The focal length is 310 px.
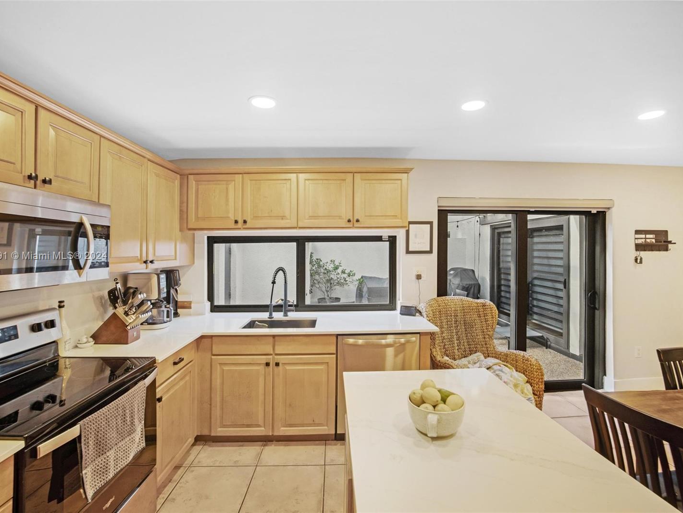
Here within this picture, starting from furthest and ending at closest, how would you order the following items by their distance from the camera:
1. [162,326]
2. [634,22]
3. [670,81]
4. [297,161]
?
[297,161]
[162,326]
[670,81]
[634,22]

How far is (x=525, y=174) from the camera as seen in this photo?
327 cm

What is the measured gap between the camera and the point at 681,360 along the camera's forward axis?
1893 millimetres

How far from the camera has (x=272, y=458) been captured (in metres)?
2.30

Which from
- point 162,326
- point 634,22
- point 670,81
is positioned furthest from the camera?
point 162,326

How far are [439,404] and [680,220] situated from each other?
13.7ft

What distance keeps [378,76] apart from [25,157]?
5.82 feet

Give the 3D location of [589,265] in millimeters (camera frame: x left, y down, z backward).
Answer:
(-2755, 103, -3477)

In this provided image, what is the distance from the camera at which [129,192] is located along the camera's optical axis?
83.7 inches

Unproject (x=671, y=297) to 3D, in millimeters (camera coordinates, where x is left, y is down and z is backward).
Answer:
(-3559, 442, -3391)

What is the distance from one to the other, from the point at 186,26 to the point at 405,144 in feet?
6.12

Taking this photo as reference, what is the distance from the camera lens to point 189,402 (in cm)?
228

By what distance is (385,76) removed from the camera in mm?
1683

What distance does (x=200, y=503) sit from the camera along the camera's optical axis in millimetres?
1882

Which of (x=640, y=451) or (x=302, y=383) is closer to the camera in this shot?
(x=640, y=451)

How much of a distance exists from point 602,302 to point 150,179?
4.55 m

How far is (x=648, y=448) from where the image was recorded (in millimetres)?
1085

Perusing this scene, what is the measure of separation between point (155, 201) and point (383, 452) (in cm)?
237

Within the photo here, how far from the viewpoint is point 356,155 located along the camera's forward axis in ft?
9.87

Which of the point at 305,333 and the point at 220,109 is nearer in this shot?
the point at 220,109

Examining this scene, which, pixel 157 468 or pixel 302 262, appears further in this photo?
pixel 302 262

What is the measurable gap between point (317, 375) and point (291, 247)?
4.37 ft

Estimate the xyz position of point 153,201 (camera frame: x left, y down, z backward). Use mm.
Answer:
(1455, -423, -2385)
